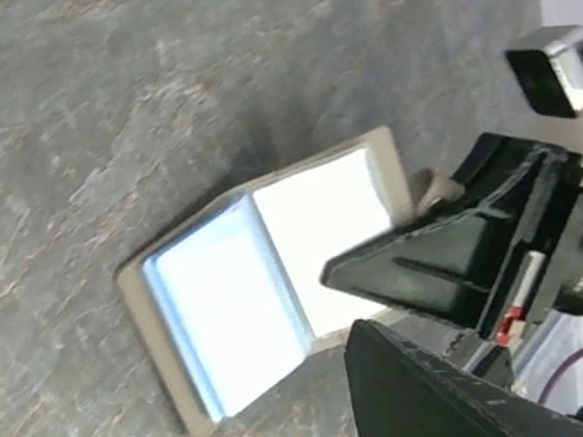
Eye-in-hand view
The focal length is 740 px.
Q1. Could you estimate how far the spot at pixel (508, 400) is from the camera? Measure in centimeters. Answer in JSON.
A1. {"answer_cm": 10.9}

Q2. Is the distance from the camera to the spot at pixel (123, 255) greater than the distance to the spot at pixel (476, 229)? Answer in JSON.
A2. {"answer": false}

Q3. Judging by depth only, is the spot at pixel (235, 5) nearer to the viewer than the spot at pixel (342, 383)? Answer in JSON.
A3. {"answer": true}

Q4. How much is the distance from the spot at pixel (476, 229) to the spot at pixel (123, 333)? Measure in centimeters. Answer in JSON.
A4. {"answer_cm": 18.2}

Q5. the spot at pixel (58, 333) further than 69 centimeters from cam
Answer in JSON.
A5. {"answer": false}

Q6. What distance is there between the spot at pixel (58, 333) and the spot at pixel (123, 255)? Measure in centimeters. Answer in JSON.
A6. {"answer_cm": 4.9}

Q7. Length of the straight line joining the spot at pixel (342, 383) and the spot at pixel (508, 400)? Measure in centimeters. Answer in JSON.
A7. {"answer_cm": 38.4}

